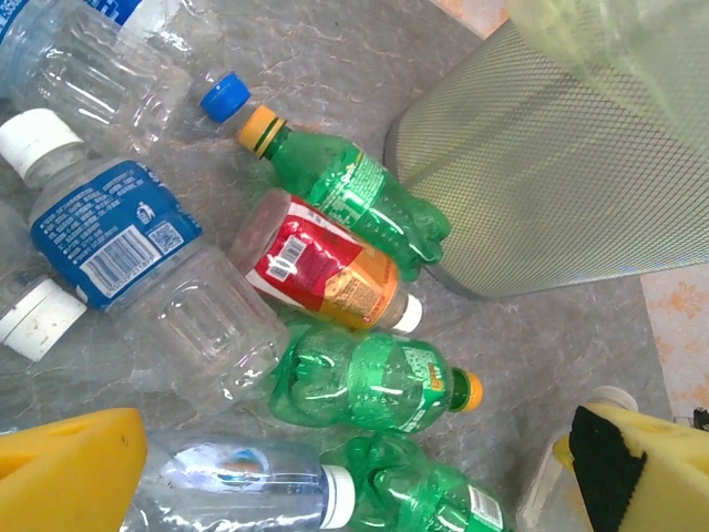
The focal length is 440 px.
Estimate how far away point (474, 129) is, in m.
0.309
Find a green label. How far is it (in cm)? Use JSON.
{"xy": [348, 188], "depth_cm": 28.1}
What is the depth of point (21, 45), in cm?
19.0
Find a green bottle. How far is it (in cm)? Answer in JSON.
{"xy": [321, 169], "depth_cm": 28.0}
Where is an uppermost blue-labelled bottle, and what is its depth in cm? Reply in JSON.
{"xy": [183, 28], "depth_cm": 25.0}
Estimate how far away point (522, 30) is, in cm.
26.4
